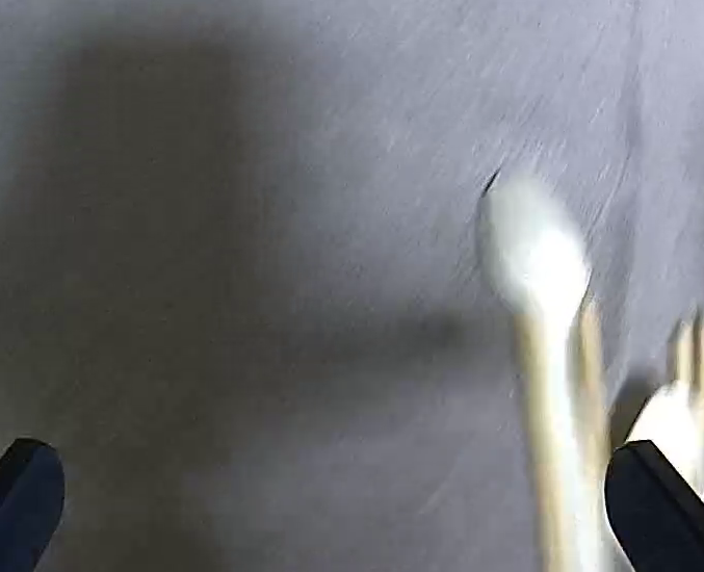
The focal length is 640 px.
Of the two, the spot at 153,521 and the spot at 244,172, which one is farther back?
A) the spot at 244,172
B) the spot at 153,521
A) the spot at 244,172
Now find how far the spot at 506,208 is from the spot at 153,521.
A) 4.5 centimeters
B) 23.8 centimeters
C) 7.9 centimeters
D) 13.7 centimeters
D) 13.7 centimeters
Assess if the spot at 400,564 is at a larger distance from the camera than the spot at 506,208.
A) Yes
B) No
B) No
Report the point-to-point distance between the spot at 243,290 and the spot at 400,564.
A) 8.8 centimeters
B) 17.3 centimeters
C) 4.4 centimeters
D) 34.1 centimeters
A) 8.8 centimeters
